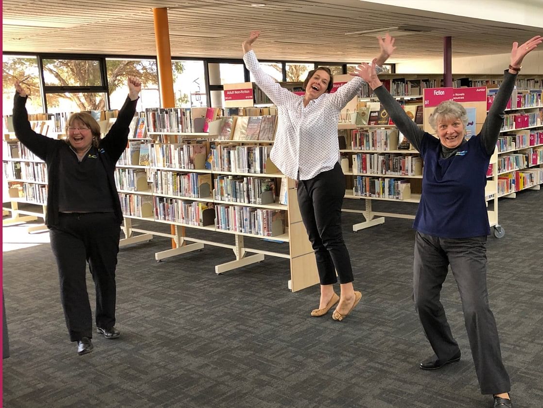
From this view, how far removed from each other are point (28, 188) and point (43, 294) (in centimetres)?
416

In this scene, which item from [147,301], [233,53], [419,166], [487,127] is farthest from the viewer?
[233,53]

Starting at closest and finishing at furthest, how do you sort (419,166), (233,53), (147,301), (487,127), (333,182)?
(487,127) < (333,182) < (147,301) < (419,166) < (233,53)

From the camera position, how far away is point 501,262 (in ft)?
19.9

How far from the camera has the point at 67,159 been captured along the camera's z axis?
3.97 meters

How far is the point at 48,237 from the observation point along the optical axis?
28.5 ft

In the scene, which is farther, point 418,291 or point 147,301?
point 147,301

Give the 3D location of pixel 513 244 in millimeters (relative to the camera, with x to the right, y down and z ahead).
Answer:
(2769, 465, 6815)

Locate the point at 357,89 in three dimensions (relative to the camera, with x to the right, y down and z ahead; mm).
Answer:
(576, -771, 4038)

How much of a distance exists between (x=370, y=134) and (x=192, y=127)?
279 cm

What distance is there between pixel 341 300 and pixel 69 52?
1001 centimetres

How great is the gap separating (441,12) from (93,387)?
690cm

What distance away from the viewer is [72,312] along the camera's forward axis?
4.10 meters

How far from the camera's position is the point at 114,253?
424 cm

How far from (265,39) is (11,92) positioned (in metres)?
5.06

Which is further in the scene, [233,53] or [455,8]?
[233,53]

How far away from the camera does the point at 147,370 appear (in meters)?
3.88

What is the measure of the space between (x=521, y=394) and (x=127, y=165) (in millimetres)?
5490

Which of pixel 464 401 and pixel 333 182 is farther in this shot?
pixel 333 182

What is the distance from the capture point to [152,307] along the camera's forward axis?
5240 millimetres

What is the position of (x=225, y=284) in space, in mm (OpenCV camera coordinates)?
(-443, 776, 5861)

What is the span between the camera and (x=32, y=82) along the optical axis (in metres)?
12.2

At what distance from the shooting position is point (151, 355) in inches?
163
